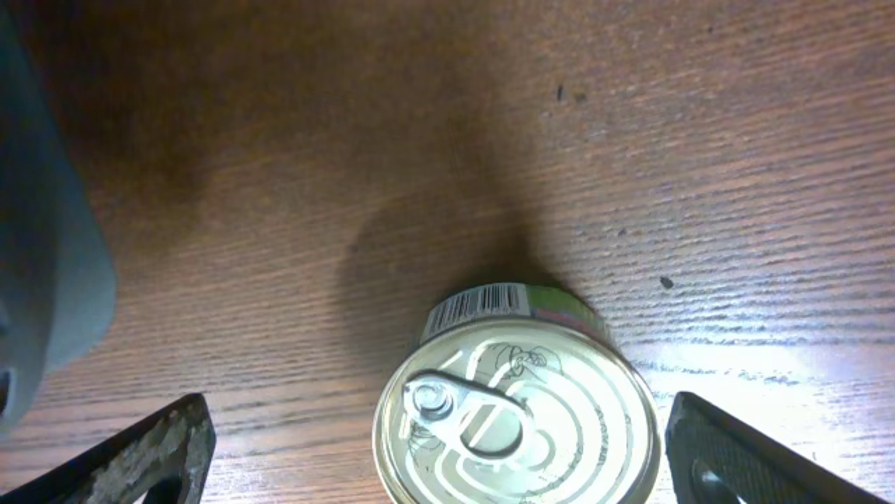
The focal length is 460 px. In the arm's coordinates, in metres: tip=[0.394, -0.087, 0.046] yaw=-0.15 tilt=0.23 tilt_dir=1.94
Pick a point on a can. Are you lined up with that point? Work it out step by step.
Can: pixel (513, 420)
Going straight down, the gripper lands at: (453, 365)
Gap right in the image ≈ 0.017 m
Gap up in the image ≈ -0.016 m
Image right, in the arm's axes = (cos(yaw), sin(yaw)) = (cos(-0.15), sin(-0.15)) = (0.989, -0.149)
Image up, in the arm's axes = (-sin(yaw), cos(yaw)) = (0.149, 0.989)
Move = gap right · image right + gap up · image up = 0.017 · (0.989, -0.149) + (-0.016) · (0.149, 0.989) = (0.014, -0.018) m
Target = tip + move = (0.394, -0.087) + (0.014, -0.018) = (0.408, -0.105) m
Length of the move = √(0.014² + (-0.018)²) = 0.023 m
Lined up (within 0.02 m)? 0.023 ≥ 0.02, so no
